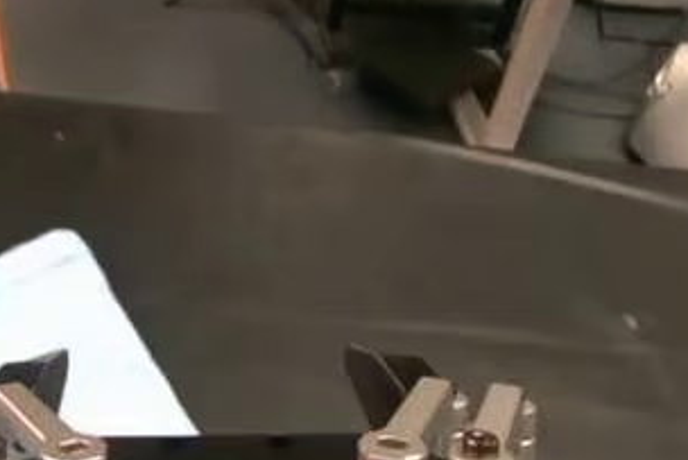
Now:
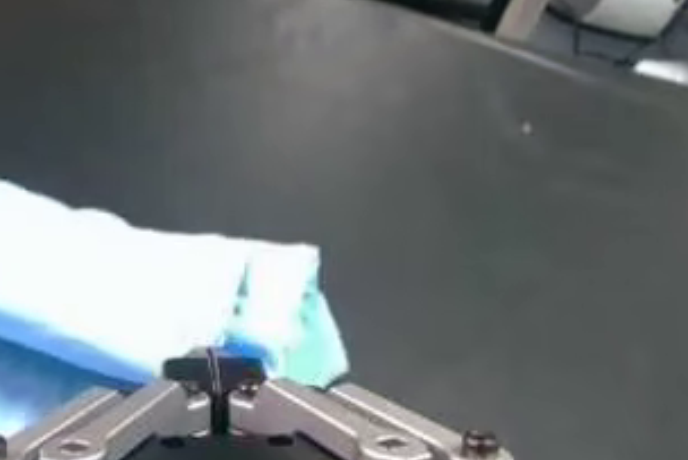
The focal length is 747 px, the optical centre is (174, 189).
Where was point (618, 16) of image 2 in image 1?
out of view
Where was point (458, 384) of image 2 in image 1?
out of view
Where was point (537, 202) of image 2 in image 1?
out of view
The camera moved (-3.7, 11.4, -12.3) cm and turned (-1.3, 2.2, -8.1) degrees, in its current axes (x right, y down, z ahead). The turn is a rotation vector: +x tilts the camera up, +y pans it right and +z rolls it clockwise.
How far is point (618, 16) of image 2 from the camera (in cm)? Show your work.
Match in image 1: out of view, so can't triangulate
Estimated depth ~ 249.6 cm
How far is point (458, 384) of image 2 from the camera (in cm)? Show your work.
Match in image 1: out of view, so can't triangulate
Estimated depth ~ 29.9 cm
